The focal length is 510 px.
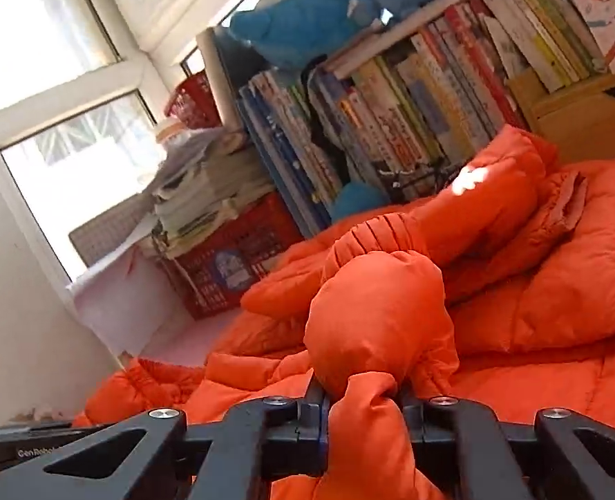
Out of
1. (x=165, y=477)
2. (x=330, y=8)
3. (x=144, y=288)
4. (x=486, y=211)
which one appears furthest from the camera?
(x=144, y=288)

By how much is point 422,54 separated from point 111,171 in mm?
713

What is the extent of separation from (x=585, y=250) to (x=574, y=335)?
51mm

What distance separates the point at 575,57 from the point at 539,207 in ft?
1.066

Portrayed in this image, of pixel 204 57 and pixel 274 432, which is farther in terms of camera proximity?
pixel 204 57

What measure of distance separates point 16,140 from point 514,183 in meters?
0.935

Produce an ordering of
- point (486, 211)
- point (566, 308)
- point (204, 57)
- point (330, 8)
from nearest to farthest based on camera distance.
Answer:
point (566, 308) < point (486, 211) < point (330, 8) < point (204, 57)

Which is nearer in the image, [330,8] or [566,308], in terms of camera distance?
[566,308]

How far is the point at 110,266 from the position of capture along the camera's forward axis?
92.4cm

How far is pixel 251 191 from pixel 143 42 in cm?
58.9

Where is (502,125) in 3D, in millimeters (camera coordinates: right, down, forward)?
(225, -147, 564)

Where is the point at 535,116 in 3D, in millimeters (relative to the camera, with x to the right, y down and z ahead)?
(239, -143, 499)

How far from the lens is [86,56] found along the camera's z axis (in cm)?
104.4

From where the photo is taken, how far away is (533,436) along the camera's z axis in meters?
0.083

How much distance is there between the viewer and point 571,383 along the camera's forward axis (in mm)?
193

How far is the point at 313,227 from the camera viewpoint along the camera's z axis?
74.6 centimetres

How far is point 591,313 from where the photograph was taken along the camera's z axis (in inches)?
8.13

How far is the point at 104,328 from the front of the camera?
895 mm

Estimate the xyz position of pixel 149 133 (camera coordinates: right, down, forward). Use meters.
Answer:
(-0.359, -0.259, 1.110)

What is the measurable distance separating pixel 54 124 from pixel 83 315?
15.63 inches

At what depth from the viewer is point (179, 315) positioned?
0.996 m

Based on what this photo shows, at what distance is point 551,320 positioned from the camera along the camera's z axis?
225 mm
